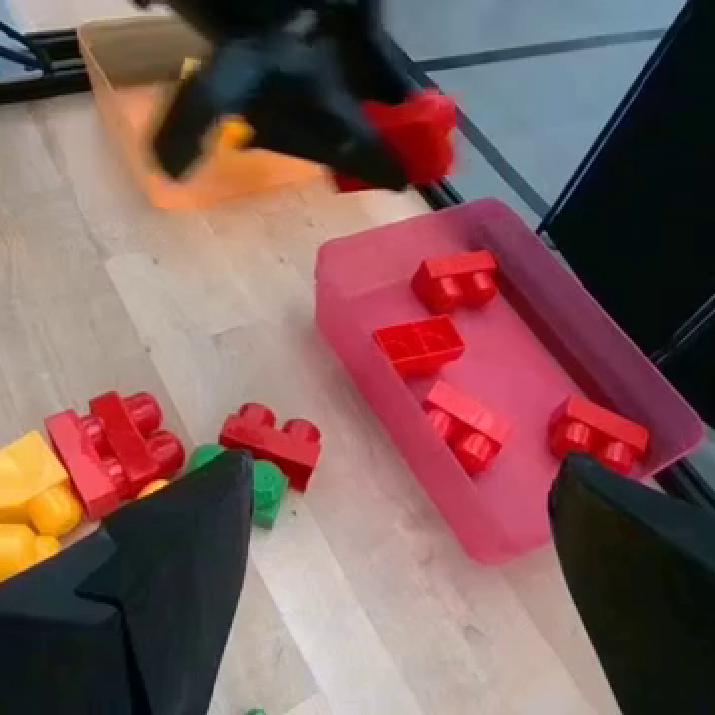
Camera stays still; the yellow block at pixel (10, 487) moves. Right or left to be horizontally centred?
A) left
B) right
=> B)
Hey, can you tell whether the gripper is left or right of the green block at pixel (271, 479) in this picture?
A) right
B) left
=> A)
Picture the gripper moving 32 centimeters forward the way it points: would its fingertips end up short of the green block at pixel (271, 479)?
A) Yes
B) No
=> B)
